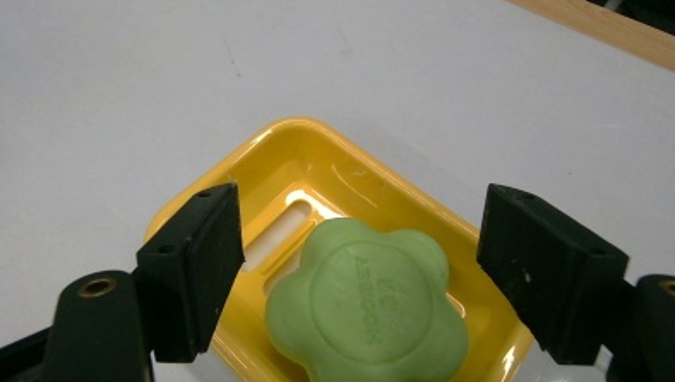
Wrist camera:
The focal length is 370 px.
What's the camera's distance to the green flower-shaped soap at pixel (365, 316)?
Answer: I'd say 4.4 in.
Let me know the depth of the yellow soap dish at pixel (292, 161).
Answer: About 6.8 in.
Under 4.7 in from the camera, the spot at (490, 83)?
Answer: No.
